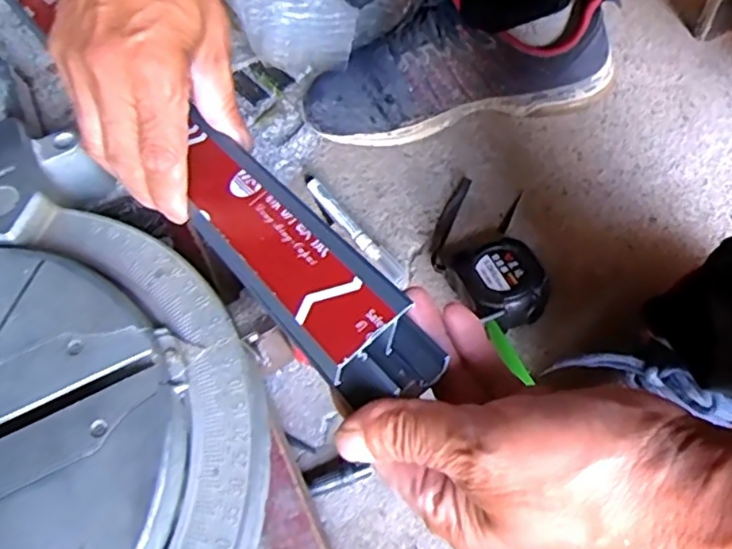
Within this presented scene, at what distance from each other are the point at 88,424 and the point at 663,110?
55.0 centimetres

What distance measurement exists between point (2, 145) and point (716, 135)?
59.7 cm

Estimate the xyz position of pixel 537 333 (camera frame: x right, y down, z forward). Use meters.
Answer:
(0.134, 0.046, 0.484)

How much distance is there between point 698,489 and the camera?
0.205 m

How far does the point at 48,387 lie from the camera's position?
0.370 metres

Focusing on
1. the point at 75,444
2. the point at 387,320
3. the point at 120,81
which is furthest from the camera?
the point at 75,444

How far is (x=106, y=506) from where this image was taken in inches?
13.16

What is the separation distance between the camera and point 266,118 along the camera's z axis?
607mm

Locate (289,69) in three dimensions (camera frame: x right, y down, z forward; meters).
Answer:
(-0.072, -0.192, 0.584)

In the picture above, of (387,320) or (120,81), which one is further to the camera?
(120,81)

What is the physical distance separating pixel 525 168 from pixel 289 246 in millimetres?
319

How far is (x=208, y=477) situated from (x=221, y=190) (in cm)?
16.5

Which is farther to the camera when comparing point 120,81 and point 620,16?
point 620,16

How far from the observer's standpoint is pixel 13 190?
437 millimetres

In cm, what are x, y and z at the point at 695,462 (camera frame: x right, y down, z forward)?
(11.2, 6.4, 21.2)

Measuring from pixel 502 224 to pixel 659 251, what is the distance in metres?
0.129

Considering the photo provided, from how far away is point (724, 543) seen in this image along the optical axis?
19.7cm

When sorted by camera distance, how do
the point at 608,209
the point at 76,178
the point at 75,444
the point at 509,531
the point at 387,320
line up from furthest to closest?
1. the point at 608,209
2. the point at 76,178
3. the point at 75,444
4. the point at 387,320
5. the point at 509,531

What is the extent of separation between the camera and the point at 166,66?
310 mm

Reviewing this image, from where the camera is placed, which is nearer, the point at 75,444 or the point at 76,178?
the point at 75,444

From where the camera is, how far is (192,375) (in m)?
0.385

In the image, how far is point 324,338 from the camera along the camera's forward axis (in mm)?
276

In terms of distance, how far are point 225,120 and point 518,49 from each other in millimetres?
273
